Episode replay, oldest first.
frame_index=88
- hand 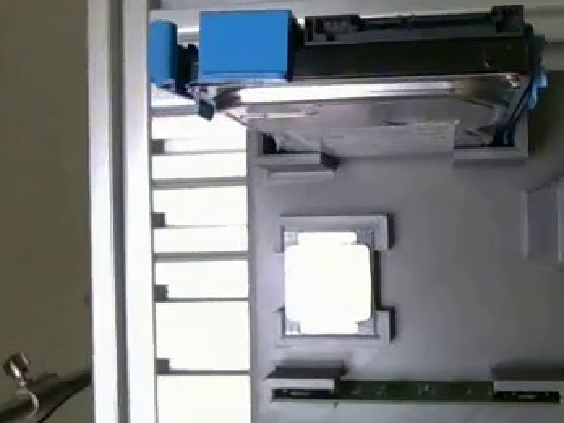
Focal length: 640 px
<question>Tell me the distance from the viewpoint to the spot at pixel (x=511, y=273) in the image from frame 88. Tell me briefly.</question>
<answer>Depth: 303 mm.</answer>
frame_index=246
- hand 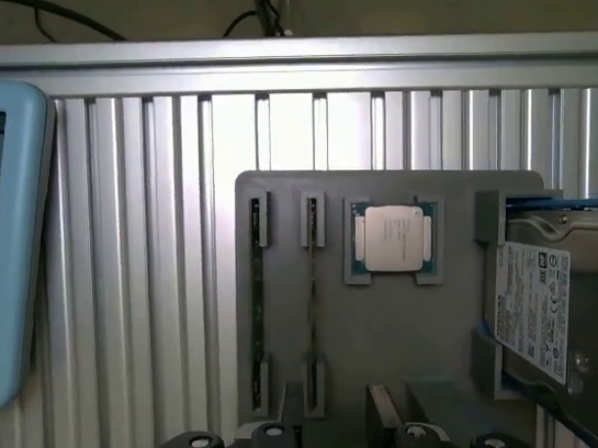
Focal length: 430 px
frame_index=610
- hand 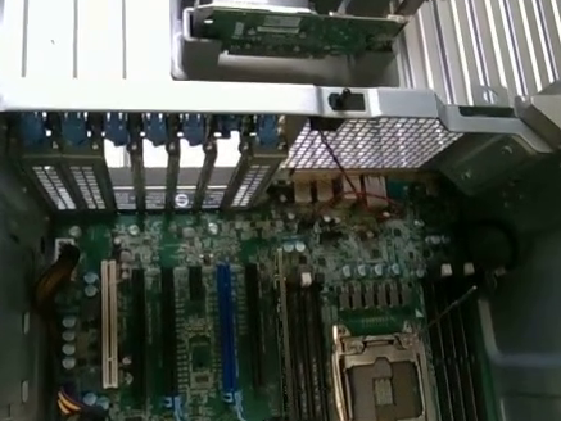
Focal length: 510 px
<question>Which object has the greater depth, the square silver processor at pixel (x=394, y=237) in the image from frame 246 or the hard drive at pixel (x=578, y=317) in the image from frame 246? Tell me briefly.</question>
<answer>That would be the square silver processor.</answer>
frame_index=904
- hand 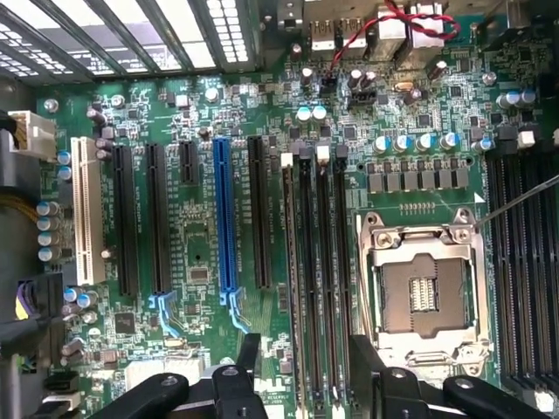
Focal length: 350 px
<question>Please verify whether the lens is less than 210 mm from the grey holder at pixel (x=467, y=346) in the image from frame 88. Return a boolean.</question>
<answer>False</answer>
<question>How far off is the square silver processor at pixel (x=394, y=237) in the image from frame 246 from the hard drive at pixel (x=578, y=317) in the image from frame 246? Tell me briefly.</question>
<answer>Roughly 115 mm.</answer>
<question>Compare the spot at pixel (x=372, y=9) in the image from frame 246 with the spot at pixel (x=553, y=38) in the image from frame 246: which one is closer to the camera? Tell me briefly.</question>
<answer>The spot at pixel (x=553, y=38) in the image from frame 246, by the look of it.</answer>
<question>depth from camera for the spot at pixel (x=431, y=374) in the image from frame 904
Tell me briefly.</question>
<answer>The camera is 205 mm from the spot at pixel (x=431, y=374) in the image from frame 904.</answer>
